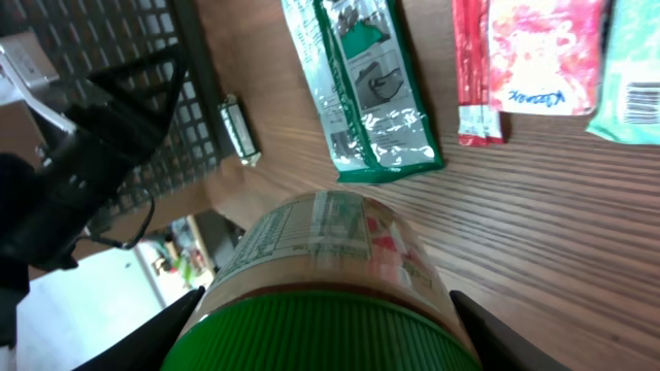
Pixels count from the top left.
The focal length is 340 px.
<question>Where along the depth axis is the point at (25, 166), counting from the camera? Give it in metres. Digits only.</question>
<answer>0.256</answer>
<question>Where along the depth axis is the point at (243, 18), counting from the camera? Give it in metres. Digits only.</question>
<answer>0.445</answer>
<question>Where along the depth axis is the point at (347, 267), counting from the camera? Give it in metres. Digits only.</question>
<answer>0.070</answer>
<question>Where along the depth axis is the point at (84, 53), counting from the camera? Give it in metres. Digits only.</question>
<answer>0.480</answer>
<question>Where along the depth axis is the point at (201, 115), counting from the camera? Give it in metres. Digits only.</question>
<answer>0.601</answer>
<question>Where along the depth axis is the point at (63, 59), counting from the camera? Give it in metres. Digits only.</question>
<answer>0.467</answer>
